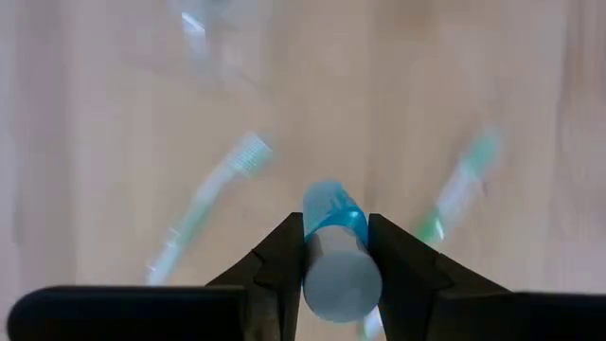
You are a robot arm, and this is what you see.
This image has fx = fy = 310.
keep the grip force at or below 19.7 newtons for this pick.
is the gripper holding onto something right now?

yes, there's an object held between its black jaws.

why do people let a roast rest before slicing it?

resting helps the meat hold onto its juices when it's cut.

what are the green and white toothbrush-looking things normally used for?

brushing teeth

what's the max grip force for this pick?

the max grip force is 19.7 newtons.

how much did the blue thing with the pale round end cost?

i can't tell its price from a photo.

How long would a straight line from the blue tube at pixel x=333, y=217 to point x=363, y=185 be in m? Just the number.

0.136

